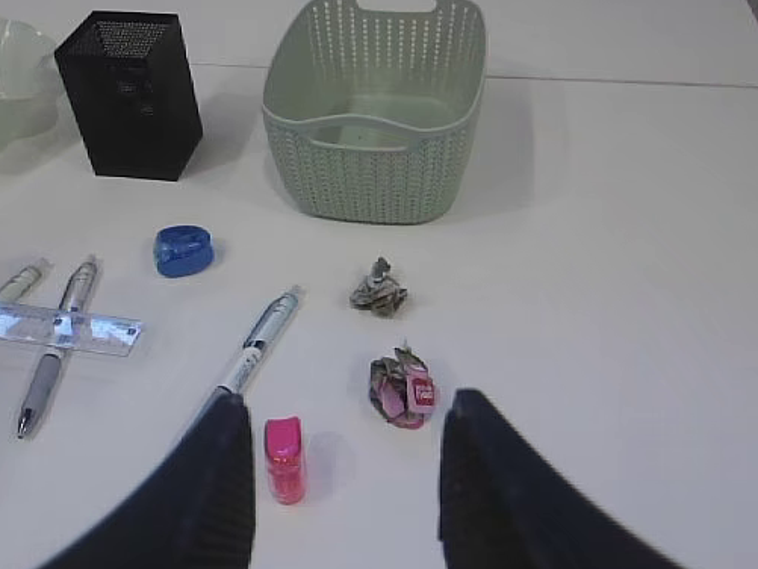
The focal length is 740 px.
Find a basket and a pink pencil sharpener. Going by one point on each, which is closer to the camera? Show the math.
Basket: at (371, 100), depth ~ 67.8 cm
Pink pencil sharpener: at (283, 436), depth ~ 37.6 cm
Compare the depths: 37.6 < 67.8
Closer to the camera: pink pencil sharpener
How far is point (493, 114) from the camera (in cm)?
65.7
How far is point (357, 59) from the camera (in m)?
0.667
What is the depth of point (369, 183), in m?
0.517
